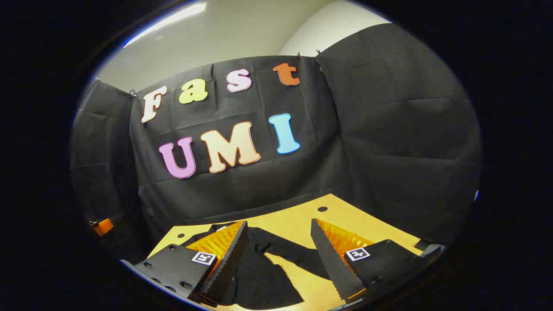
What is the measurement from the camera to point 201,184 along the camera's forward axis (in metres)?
0.889

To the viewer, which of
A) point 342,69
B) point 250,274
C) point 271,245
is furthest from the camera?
point 342,69

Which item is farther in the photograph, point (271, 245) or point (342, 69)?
point (342, 69)

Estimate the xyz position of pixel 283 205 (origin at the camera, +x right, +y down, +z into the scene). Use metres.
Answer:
(0.074, 0.302, 1.021)

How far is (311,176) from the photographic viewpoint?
1025 mm

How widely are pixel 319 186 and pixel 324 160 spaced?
229 mm

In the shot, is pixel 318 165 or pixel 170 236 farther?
pixel 318 165

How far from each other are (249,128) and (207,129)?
0.287 m

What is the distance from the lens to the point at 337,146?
1.014 metres

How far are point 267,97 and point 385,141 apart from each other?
85.9 cm

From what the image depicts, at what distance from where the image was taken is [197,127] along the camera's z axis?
32.75 inches

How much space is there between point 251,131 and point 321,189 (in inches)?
27.88

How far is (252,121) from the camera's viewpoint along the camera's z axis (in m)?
0.898

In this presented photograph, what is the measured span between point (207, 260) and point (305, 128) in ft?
3.327

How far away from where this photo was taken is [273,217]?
731 millimetres

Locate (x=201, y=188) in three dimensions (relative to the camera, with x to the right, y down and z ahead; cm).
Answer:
(-49.7, 15.1, 89.1)

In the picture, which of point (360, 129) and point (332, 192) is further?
point (332, 192)

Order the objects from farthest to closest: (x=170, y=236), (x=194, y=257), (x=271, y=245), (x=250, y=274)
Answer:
(x=170, y=236) > (x=271, y=245) > (x=250, y=274) > (x=194, y=257)

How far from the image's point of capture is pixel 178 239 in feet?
1.832

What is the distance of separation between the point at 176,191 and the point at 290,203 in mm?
857

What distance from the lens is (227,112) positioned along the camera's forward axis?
2.823ft

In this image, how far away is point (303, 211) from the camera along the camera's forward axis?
0.723m

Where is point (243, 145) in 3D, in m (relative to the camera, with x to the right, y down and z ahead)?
(-0.194, -0.178, 0.905)
